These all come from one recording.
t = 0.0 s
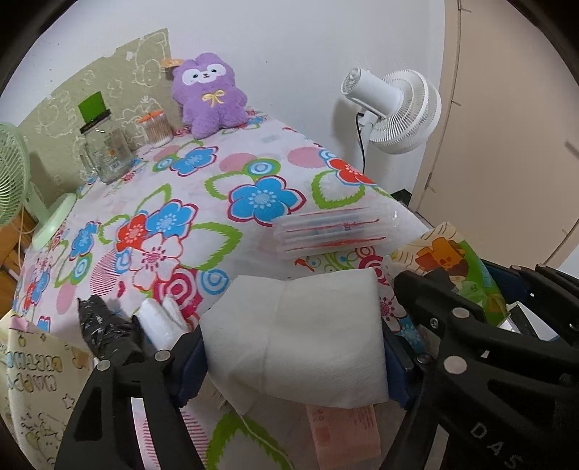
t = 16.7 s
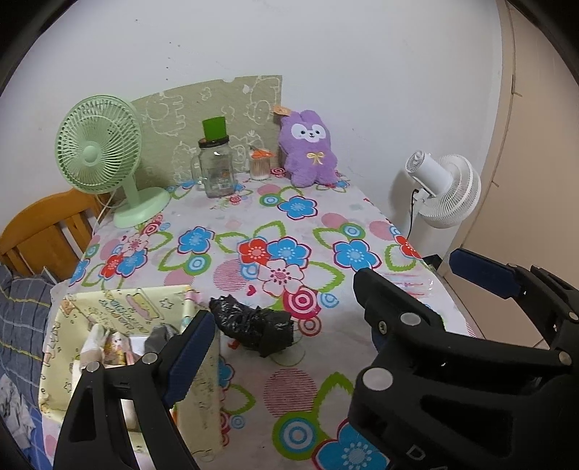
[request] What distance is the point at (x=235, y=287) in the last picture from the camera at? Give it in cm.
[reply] 31.0 cm.
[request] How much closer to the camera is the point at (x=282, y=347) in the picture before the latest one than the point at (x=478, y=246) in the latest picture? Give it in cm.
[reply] 84.0 cm.
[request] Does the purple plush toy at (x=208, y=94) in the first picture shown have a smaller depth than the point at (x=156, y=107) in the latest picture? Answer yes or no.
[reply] Yes.
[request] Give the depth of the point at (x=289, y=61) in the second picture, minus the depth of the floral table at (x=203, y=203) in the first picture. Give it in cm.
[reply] 18.8 cm.
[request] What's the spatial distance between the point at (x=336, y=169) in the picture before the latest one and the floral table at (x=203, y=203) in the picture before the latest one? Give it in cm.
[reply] 16.6 cm.
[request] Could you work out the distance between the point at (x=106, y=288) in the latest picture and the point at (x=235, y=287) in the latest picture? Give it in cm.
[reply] 25.3 cm.
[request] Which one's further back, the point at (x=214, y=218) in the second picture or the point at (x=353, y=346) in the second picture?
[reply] The point at (x=214, y=218) in the second picture.
